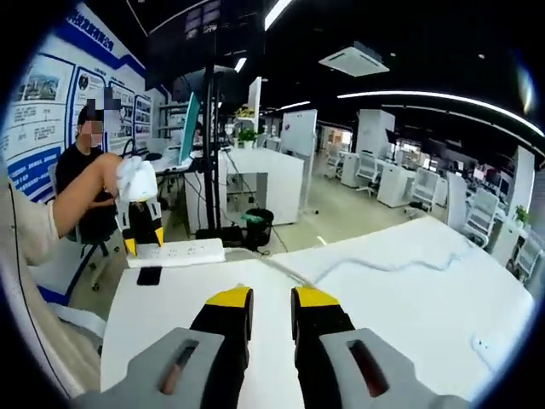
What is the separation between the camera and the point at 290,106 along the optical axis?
15.358 ft

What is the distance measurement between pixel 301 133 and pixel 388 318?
7.601ft

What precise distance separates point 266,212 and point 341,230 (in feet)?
3.24

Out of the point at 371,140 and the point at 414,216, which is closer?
the point at 414,216

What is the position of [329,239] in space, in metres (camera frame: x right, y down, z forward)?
(0.626, 0.351, 1.846)

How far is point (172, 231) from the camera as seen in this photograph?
1.80m

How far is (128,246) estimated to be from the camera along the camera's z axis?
0.881 ft

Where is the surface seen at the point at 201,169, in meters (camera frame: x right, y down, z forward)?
(-0.294, -0.156, 0.699)

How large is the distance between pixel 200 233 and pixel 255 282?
1.56 m

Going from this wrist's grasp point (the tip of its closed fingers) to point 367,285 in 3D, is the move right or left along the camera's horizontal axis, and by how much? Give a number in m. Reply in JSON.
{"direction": "right", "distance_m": 0.176}

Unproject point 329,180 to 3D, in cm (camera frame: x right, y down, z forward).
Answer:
(147.0, -69.6, 442.4)

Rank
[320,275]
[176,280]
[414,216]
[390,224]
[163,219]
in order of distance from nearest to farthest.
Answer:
1. [176,280]
2. [320,275]
3. [163,219]
4. [390,224]
5. [414,216]

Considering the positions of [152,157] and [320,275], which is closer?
[320,275]

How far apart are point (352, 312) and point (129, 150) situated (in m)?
3.20

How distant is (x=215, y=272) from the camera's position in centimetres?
31.3

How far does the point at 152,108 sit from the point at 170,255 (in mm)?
4207

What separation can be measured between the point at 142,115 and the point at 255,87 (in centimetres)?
224.3

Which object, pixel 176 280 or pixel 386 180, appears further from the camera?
pixel 386 180

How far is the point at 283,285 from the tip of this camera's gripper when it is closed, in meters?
0.19

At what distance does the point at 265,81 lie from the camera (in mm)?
4085

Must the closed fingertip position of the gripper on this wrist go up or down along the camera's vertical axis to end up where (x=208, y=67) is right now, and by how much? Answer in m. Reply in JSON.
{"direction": "up", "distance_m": 0.566}

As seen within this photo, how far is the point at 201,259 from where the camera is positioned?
33.3 cm

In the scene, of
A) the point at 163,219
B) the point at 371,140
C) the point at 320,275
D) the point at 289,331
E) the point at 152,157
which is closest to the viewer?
the point at 289,331

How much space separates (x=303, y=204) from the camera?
2.37 metres

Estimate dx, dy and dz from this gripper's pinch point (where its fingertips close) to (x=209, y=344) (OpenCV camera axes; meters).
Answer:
(-0.036, -0.002, -0.076)

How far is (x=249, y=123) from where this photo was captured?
292.9 cm

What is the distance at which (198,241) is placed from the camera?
0.38 metres
